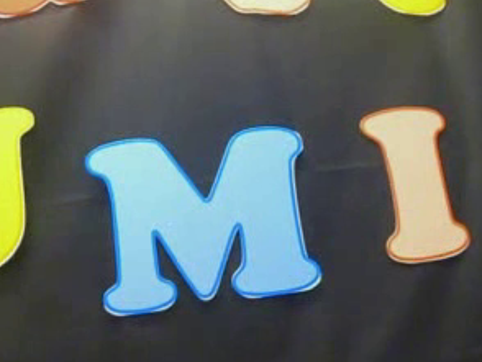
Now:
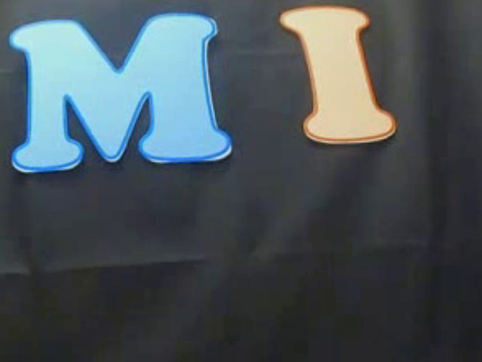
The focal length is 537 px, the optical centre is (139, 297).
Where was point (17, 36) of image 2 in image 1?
[93, 159]
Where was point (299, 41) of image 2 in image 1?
[380, 151]
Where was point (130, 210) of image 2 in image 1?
[224, 345]
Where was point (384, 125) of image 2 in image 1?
[459, 239]
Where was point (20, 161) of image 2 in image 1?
[112, 304]
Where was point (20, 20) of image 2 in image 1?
[90, 134]
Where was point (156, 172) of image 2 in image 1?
[249, 307]
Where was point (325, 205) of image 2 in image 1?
[405, 324]
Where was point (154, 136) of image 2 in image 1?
[247, 271]
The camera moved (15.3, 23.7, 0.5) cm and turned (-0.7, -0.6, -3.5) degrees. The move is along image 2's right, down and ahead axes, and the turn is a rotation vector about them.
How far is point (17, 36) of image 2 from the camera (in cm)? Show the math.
Same point in image 1: (93, 159)
Lens distortion: too large to triangulate
Depth: about 78.4 cm
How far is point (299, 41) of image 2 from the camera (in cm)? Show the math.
Same point in image 1: (380, 151)
Lens distortion: too large to triangulate
Depth: about 78.3 cm
